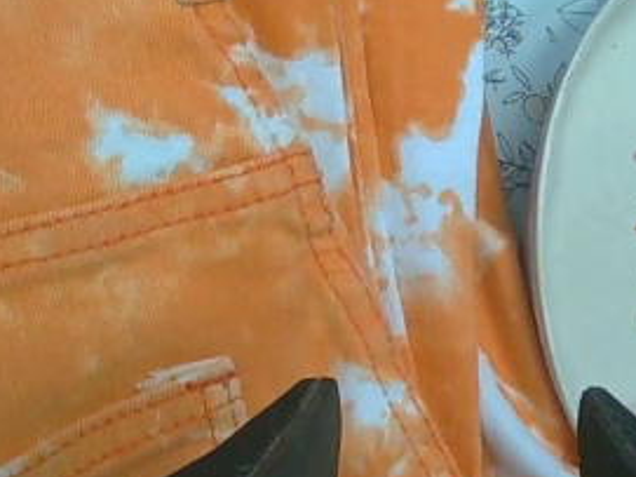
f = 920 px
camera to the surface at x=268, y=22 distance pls 23.0 centimeters
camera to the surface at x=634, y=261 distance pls 26.3 centimeters
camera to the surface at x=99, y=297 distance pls 20.3 centimeters
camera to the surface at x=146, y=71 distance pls 20.4 centimeters
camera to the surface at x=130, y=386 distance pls 20.4 centimeters
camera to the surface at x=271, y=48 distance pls 23.1 centimeters
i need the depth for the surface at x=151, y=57 20.4 centimeters
